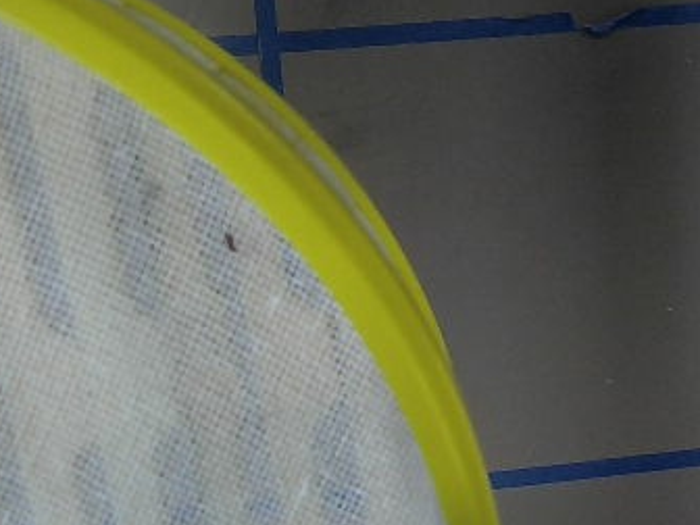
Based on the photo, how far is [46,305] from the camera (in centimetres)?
16.8

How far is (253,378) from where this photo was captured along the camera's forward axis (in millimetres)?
165

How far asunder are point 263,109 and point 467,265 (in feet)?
1.214

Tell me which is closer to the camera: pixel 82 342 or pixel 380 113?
pixel 82 342

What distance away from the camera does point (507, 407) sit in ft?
1.670

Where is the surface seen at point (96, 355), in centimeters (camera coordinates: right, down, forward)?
(-4.3, 1.6, 17.0)

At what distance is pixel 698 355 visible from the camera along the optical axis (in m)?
0.509

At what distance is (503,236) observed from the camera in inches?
19.36

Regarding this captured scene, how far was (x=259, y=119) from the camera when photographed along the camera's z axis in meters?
0.122

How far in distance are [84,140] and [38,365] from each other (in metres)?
0.042

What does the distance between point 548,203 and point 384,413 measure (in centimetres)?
35.0

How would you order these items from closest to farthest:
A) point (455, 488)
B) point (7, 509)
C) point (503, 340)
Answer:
point (455, 488) → point (7, 509) → point (503, 340)

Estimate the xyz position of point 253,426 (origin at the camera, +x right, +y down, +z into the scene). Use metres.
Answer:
(-0.017, 0.028, 0.168)

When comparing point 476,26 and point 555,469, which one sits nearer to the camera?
point 476,26

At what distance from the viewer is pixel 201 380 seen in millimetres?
168

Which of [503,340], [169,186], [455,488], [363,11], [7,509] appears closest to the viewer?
[455,488]

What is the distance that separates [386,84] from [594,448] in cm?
22.3

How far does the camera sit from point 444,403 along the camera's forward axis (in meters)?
0.126

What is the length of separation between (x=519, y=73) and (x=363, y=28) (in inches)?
3.18

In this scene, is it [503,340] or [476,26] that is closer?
[476,26]

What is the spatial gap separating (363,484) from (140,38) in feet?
0.273

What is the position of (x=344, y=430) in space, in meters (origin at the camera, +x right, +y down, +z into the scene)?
(-0.001, 0.028, 0.162)

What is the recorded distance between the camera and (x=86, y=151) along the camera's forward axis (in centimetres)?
15.7
